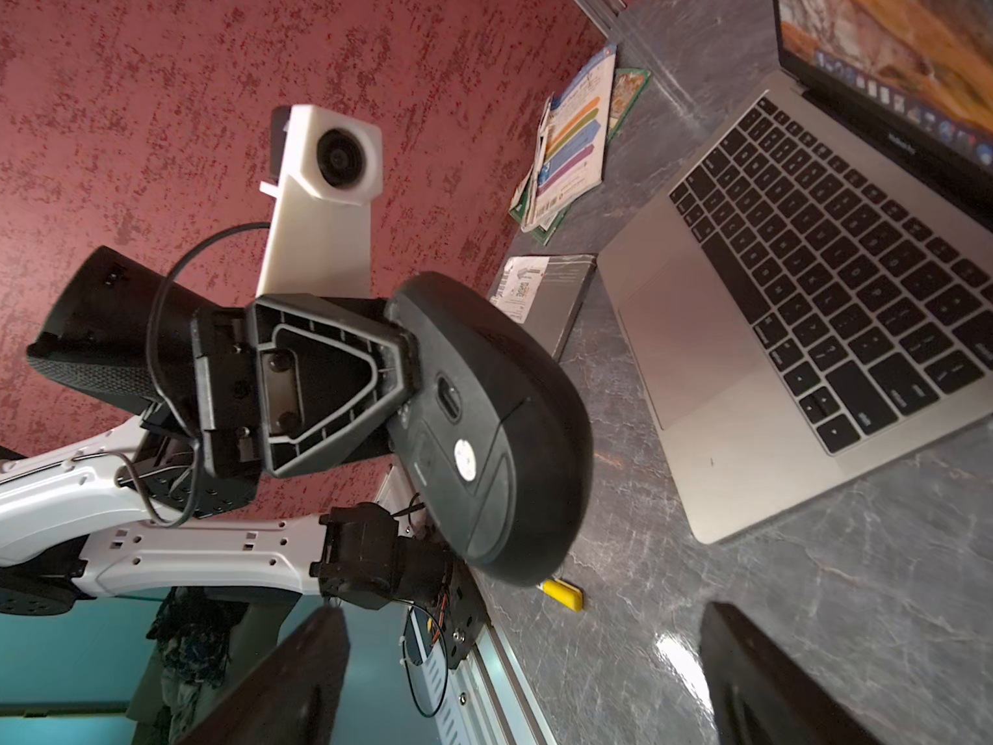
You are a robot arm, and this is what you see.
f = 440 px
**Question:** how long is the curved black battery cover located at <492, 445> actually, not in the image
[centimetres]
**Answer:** 8.7 cm

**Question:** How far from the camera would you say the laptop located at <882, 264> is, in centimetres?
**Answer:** 25.4 cm

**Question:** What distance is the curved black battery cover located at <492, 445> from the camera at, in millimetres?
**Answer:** 106 mm

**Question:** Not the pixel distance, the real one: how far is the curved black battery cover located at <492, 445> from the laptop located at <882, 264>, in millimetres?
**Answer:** 276 mm

